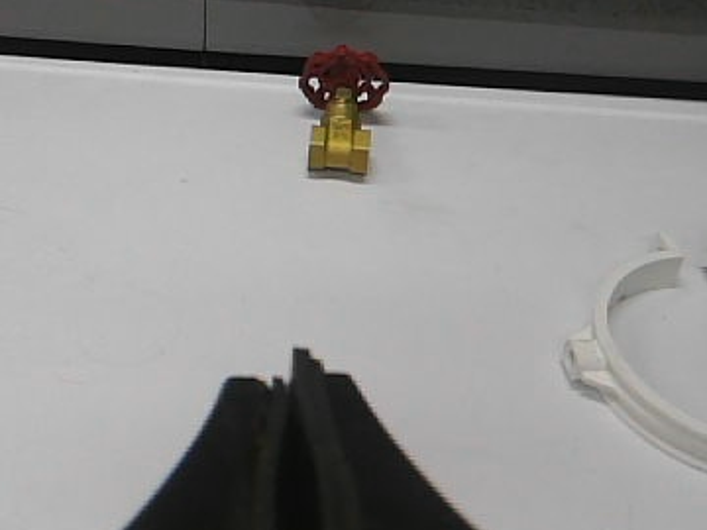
Depth-wise, of the point at (344, 411) and the point at (32, 295), the nearer is the point at (344, 411).
Between the point at (173, 421) and the point at (672, 256), the more distant from the lens is the point at (672, 256).
The point at (299, 315) has a depth from the camera of 46 cm.
The straight-line distance between the point at (672, 256) and the point at (344, 411) is 41 cm.
The point at (299, 315) and the point at (146, 322) are 7 cm apart.
